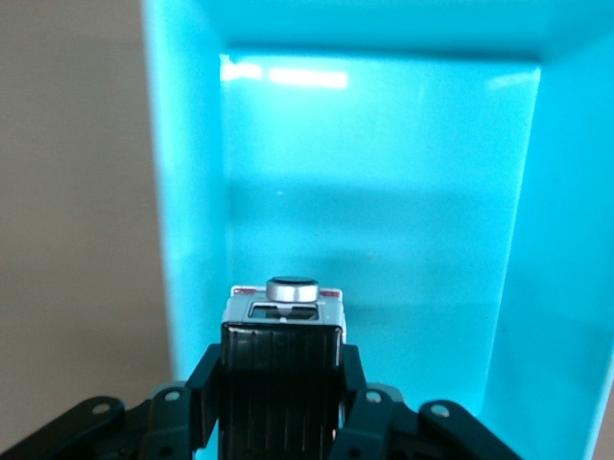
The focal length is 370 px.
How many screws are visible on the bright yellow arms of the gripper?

The gripper's arms are black, not yellow.

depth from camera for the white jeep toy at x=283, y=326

It's roughly 13.1 centimeters from the lens.

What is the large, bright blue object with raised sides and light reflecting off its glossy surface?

It is an empty-looking, open bin.

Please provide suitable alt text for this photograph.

A black gripper holds a small silver-and-white object above a blue container on a brownish surface.

